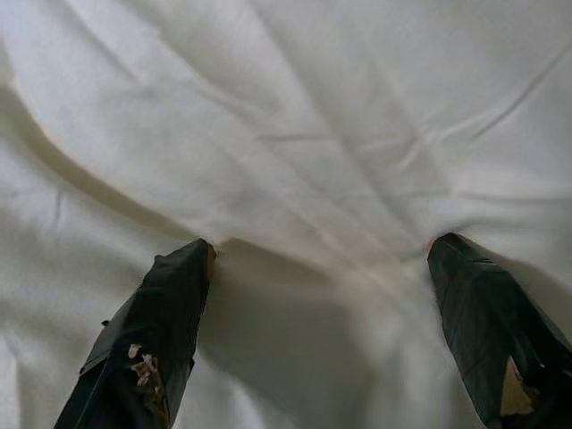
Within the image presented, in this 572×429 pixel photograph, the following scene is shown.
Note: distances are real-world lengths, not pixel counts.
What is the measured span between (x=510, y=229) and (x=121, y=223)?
0.106 m

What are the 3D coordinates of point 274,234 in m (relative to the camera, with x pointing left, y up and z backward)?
(0.003, -0.007, -0.106)

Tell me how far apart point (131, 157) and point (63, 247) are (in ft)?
0.100

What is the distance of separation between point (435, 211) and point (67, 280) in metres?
0.102

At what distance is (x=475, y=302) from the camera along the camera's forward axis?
79 millimetres

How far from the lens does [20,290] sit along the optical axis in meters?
0.094

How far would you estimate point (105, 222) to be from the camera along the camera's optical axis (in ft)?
0.329

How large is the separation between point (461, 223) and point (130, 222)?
0.304ft

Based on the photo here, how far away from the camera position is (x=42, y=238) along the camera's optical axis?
0.099m

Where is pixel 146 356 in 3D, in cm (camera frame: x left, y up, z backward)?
(2.6, -2.7, -6.6)

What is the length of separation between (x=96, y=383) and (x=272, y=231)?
57mm

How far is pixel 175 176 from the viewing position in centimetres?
10.0

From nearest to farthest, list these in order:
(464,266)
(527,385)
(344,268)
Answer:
(527,385) → (464,266) → (344,268)

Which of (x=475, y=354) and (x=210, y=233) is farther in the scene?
(x=210, y=233)

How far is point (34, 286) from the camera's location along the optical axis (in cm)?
9.5

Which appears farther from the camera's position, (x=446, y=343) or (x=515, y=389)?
(x=446, y=343)

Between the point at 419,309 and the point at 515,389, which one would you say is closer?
the point at 515,389

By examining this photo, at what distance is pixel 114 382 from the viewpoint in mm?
63

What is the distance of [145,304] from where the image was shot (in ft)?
0.247

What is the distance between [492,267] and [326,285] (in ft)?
0.145

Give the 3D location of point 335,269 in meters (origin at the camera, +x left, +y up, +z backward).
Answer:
(-0.014, -0.017, -0.107)

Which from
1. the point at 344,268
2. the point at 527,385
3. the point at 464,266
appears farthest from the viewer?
the point at 344,268

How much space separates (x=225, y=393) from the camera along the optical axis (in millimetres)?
97
